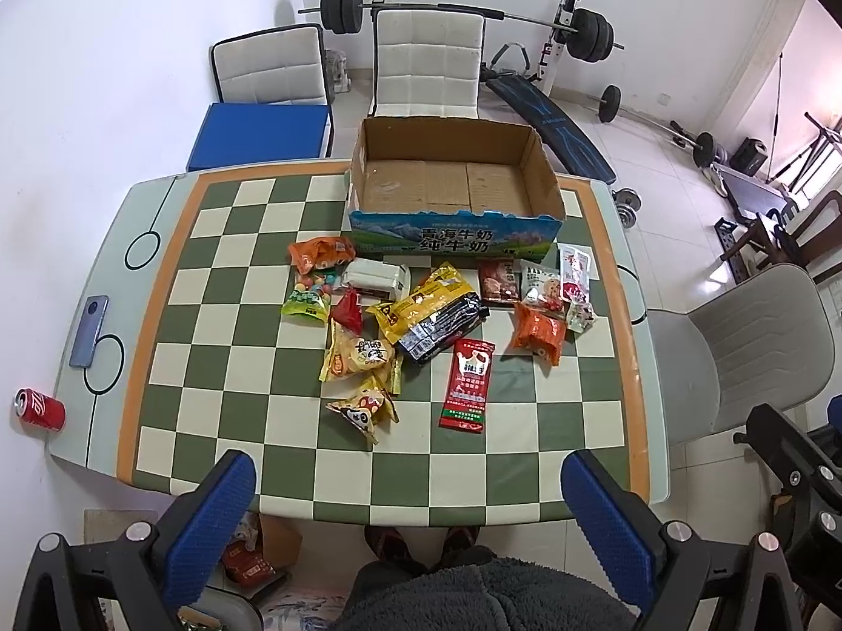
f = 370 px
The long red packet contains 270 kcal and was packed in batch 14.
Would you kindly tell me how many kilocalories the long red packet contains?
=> 270 kcal
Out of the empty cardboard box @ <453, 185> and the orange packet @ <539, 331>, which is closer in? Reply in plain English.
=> Looking at the empty cardboard box @ <453, 185> and the orange packet @ <539, 331>, what sits nearer the lens is the orange packet.
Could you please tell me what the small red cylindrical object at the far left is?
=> A red soda can
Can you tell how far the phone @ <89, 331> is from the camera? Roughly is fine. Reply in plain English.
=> From where the picture was taken, the phone @ <89, 331> is about 0.55 metres away.
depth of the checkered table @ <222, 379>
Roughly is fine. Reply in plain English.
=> The checkered table @ <222, 379> sits 0.53 metres from the camera.
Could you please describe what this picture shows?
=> Assorted packaged snacks and an open cardboard box sit on a checkered surface, with chairs and weightlifting equipment in the background and dark gripper parts with blue pads in the foreground.
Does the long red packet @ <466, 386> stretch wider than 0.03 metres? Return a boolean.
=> true
